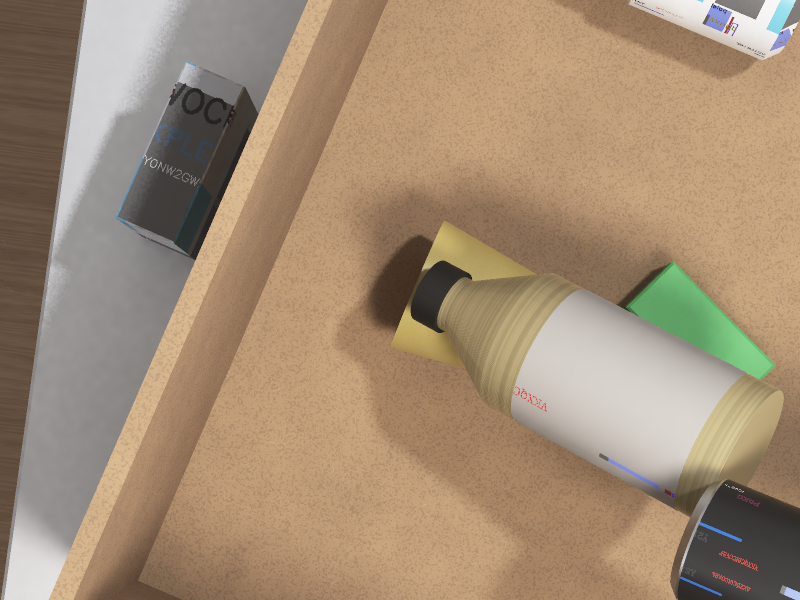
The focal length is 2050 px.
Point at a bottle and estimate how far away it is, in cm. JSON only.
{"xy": [603, 381], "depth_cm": 85.3}
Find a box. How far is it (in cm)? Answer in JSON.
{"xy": [189, 161], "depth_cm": 91.0}
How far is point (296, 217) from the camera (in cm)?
100.0
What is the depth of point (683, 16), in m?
0.957
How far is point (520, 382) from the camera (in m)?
0.869
